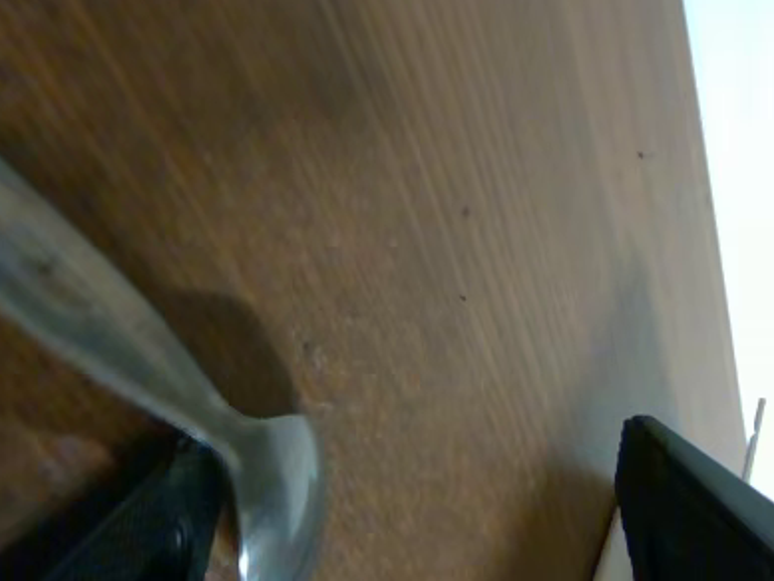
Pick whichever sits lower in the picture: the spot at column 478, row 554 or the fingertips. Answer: the spot at column 478, row 554
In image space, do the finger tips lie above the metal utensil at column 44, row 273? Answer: no
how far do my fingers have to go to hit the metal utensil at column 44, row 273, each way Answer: 4.5 cm to the left, then 3.2 cm up, then 0.3 cm back
